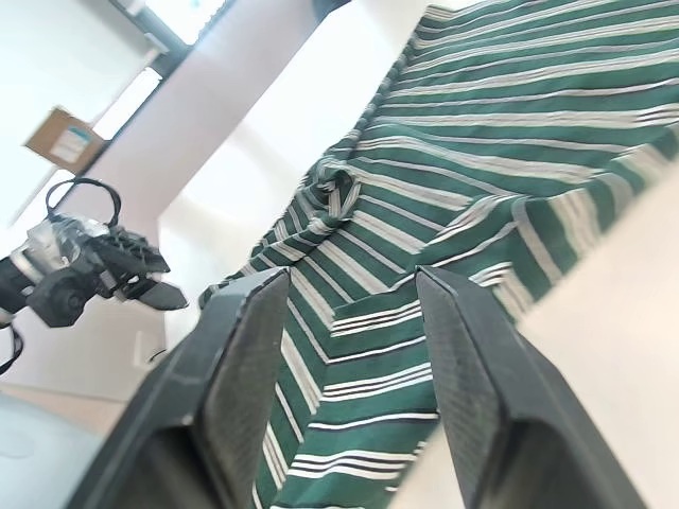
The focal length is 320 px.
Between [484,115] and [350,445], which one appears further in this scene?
[484,115]

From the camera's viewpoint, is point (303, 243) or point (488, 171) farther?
point (303, 243)

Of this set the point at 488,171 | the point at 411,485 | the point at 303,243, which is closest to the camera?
the point at 411,485

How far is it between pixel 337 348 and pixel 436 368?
0.489ft

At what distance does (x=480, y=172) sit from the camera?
222 millimetres

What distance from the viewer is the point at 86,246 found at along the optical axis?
30.7cm

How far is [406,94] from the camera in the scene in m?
0.354

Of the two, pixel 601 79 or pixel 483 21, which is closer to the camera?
pixel 601 79

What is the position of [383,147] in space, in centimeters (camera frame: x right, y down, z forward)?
(4.0, -11.9, 31.9)

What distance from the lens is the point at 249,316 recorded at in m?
0.069

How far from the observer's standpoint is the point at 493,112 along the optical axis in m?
0.247

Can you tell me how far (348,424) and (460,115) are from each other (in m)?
0.255

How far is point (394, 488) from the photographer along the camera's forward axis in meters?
0.151

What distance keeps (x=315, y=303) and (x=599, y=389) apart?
0.622ft

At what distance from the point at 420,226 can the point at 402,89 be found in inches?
8.63

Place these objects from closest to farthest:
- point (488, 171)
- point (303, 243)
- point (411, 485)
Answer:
point (411, 485)
point (488, 171)
point (303, 243)

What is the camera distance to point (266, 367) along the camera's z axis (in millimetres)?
77

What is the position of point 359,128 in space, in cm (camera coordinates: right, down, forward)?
(1.8, -16.2, 37.4)

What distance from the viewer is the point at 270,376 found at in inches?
3.13

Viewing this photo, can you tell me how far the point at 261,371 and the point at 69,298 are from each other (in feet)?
1.054

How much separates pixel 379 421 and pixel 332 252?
15.6cm

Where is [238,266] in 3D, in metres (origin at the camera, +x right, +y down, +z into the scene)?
(-0.134, -0.002, 0.410)

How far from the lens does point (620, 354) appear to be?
126 millimetres
